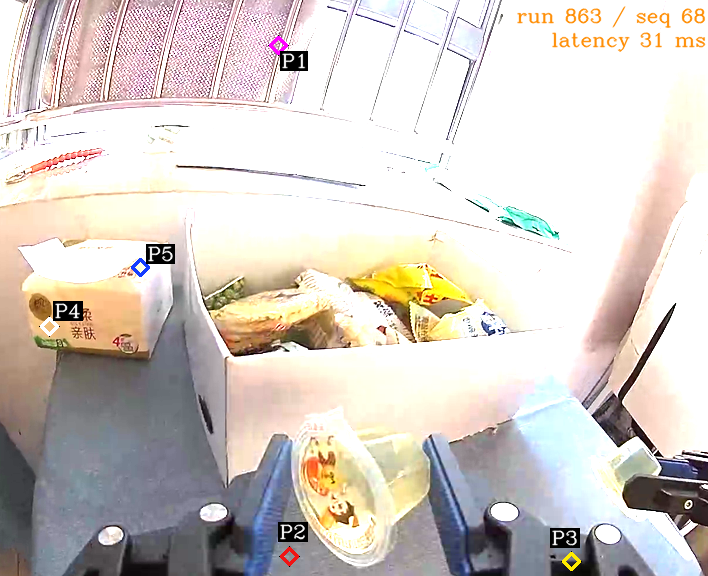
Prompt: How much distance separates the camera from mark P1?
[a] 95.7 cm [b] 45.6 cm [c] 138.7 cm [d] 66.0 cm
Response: d

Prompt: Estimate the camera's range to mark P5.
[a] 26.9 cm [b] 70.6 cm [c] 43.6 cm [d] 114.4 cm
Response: a

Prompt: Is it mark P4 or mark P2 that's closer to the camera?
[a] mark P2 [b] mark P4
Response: a

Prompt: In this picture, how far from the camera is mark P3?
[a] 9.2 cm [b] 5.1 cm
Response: b

